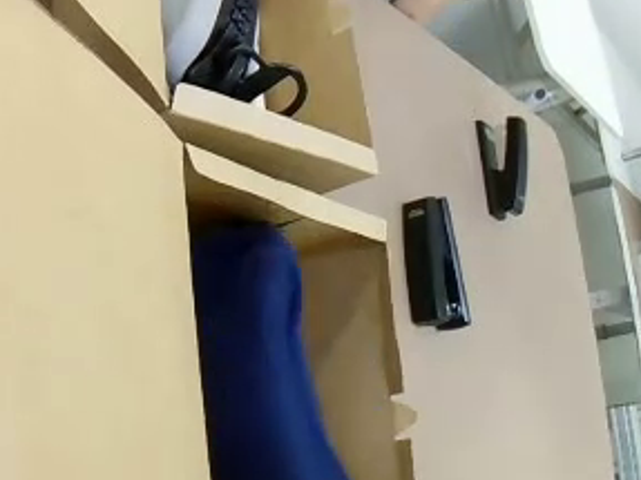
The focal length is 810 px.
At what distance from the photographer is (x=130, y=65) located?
1.061ft

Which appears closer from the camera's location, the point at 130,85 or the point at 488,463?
the point at 130,85

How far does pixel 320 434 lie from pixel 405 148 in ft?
1.318

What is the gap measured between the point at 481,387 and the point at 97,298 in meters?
0.597

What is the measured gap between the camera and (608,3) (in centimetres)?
273.8

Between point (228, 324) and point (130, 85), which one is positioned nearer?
point (130, 85)

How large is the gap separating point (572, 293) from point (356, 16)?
56.8 centimetres

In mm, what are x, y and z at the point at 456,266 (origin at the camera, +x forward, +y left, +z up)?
(733, -125, -23)

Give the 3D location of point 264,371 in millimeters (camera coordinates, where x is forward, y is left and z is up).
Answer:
(400, 28, -66)

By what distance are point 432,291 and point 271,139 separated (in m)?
0.332

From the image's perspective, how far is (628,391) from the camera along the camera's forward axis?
79.12 inches

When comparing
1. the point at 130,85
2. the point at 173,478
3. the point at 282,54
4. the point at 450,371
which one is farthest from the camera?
the point at 450,371

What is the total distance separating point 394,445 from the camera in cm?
48.4

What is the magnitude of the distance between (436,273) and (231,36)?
1.183 ft

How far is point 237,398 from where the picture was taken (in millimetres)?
401

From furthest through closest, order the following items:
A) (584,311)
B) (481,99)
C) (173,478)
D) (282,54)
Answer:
(584,311) → (481,99) → (282,54) → (173,478)

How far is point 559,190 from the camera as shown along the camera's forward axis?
1182mm

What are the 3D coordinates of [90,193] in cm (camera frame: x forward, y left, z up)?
(25.9, 7.5, 1.7)

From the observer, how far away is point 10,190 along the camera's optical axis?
20.7cm

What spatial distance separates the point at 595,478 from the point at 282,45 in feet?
2.569

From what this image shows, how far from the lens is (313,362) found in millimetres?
524

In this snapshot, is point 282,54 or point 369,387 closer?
point 369,387

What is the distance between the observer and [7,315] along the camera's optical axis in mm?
196
